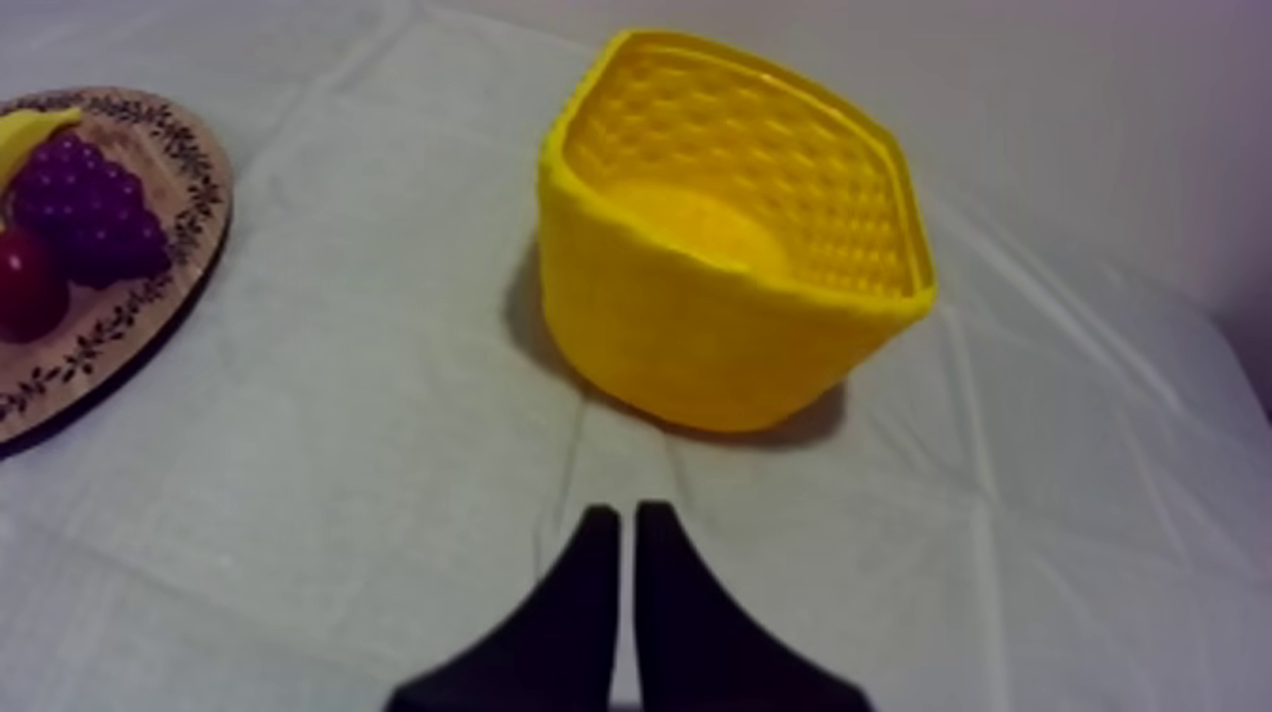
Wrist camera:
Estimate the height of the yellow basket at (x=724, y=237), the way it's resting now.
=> 10.6 centimeters.
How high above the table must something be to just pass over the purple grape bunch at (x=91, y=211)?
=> 4.6 centimeters.
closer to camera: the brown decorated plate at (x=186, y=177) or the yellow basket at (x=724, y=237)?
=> The brown decorated plate.
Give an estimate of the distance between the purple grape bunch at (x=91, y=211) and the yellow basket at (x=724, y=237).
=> 35.9 centimeters.
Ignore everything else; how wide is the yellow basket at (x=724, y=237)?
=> 15.7 centimeters.
